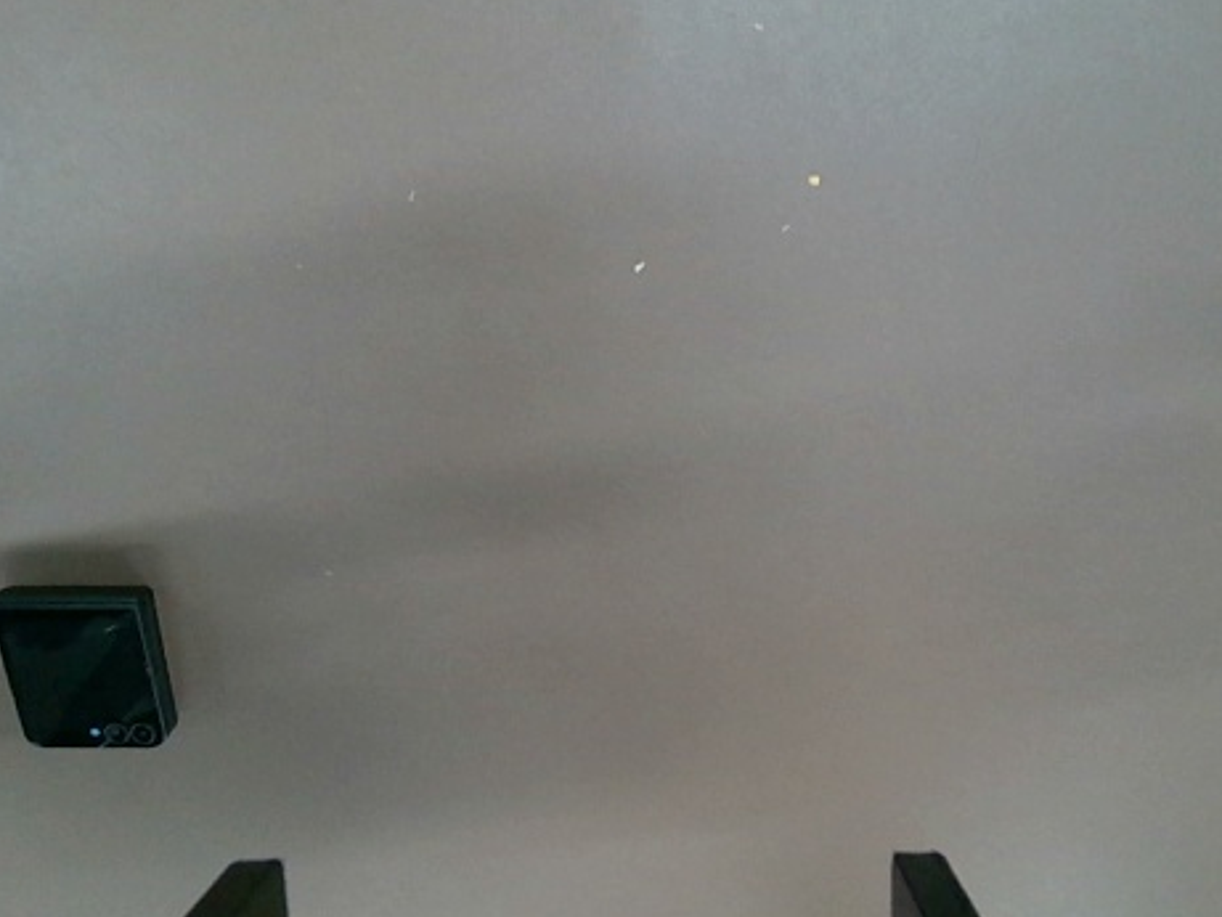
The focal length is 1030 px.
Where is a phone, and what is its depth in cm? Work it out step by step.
Position in the image: (80, 666)
Edges: (6, 669), (165, 663)
Apparent span = √((165 − 6)² + (669 − 663)²) = 159 px
Actual span ≈ 7.5 cm
Distance from the camera = focal length × actual span ÷ apparent span = 1030 × 7.5 ÷ 159 = 48.6 cm
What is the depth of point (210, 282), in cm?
43.5
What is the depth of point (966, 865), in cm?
55.1
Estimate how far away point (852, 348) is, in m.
0.45
